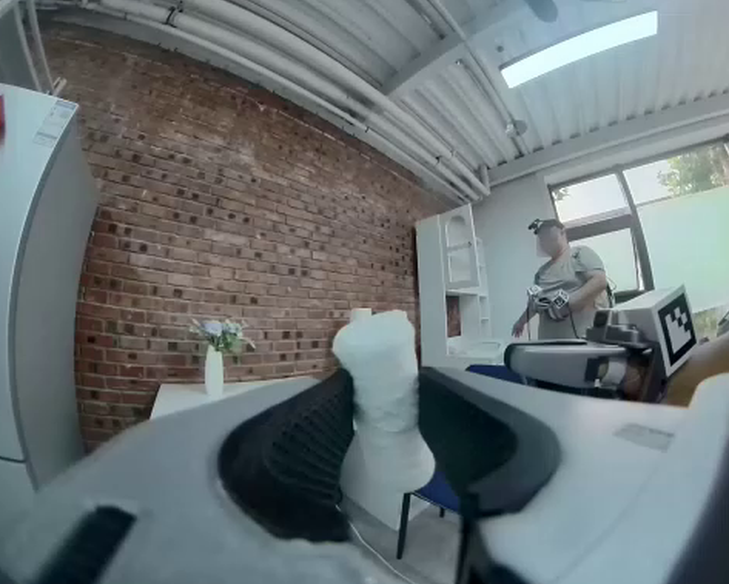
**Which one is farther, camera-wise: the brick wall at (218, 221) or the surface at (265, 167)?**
surface at (265, 167)

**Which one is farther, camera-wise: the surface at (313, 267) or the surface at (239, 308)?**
surface at (313, 267)

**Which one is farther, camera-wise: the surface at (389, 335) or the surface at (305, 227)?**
surface at (305, 227)

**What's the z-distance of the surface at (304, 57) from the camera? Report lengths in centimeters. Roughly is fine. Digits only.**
94

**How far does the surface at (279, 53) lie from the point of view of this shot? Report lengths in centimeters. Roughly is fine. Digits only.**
102

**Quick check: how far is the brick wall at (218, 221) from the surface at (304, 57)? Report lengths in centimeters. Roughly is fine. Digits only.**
107

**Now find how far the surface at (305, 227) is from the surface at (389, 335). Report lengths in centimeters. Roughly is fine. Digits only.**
139

